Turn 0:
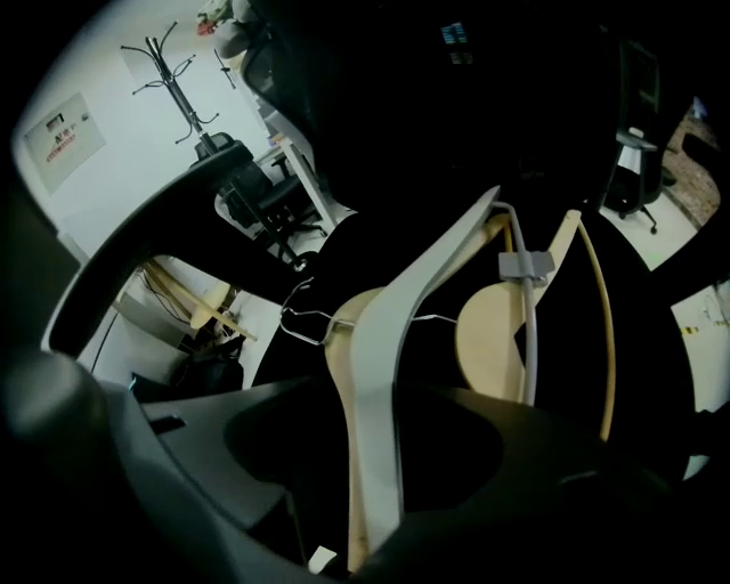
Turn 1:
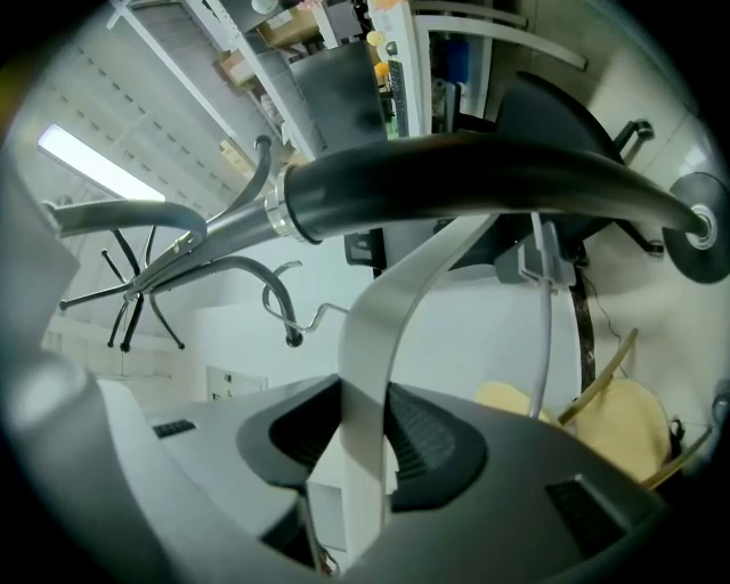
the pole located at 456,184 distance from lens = 2.8 in
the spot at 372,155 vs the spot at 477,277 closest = the spot at 372,155
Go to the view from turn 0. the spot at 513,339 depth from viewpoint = 3.8 in
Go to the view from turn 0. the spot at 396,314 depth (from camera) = 4.9 in
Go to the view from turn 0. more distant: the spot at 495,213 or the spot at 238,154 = the spot at 495,213
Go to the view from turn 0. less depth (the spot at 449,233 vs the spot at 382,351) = the spot at 382,351
